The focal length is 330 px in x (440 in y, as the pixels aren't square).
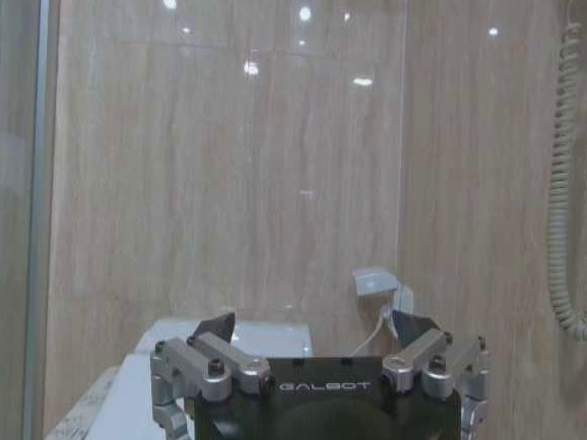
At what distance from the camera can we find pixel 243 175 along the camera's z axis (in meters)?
0.821

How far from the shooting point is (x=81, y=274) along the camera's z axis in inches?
31.56

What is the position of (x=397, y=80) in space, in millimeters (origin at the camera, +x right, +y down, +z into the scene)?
(270, -270, 844)

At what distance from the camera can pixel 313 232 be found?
84.1 cm

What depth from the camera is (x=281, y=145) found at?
0.832 meters

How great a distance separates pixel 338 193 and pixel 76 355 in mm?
719

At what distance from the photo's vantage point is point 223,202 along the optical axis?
0.818 metres

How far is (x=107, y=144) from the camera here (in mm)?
808

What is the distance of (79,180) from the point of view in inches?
31.69

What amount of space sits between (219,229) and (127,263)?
22.9 cm

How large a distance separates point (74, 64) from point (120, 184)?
0.248 m

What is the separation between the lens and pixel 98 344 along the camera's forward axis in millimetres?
819

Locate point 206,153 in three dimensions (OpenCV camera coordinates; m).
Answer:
(-0.214, -0.123, 0.819)

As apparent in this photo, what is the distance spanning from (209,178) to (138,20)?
13.33 inches

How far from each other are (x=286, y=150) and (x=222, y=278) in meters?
0.288

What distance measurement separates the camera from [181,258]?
32.21 inches

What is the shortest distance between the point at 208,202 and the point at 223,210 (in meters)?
0.040

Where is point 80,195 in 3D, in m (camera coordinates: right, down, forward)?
(-0.514, -0.044, 0.805)
